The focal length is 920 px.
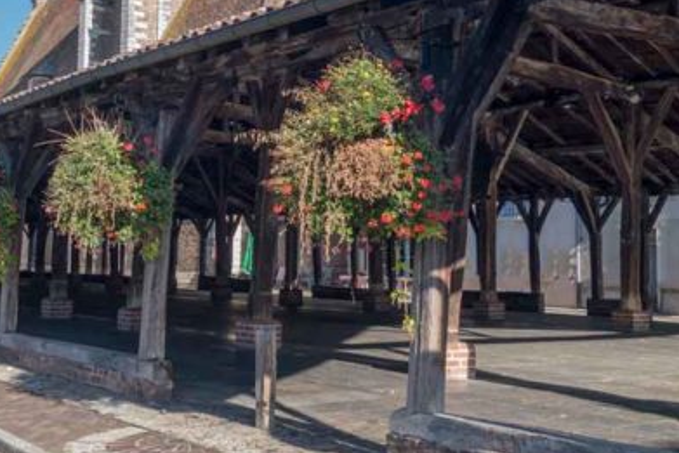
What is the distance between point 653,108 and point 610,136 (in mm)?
1701

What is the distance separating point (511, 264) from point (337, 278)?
8218 mm

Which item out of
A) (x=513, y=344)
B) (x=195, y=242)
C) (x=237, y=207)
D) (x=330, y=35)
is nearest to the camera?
(x=330, y=35)

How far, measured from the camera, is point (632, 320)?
57.1ft

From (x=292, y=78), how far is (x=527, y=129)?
30.8 ft

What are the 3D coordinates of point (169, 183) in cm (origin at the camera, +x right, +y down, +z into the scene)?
(-165, -42, 875)

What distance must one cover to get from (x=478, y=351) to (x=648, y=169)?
8.38 metres

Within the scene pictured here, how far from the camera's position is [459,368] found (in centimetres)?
995

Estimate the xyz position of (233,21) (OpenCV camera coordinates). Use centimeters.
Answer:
(-89, -172, 753)

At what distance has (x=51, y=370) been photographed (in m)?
11.1

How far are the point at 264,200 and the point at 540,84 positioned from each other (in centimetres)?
405

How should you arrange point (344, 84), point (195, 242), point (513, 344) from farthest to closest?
point (195, 242)
point (513, 344)
point (344, 84)

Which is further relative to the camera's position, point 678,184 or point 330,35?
point 678,184

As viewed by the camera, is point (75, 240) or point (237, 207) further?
point (237, 207)

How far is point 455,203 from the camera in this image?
637 cm

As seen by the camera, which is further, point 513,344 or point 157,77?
point 513,344

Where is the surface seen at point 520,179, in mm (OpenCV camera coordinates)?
(4259, -1132, 22058)

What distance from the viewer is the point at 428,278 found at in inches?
257

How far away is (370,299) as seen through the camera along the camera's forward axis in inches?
823

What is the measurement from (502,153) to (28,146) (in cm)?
745

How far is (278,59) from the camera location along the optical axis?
7835 millimetres

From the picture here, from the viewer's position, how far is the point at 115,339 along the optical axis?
14.0m

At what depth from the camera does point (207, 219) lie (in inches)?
1181
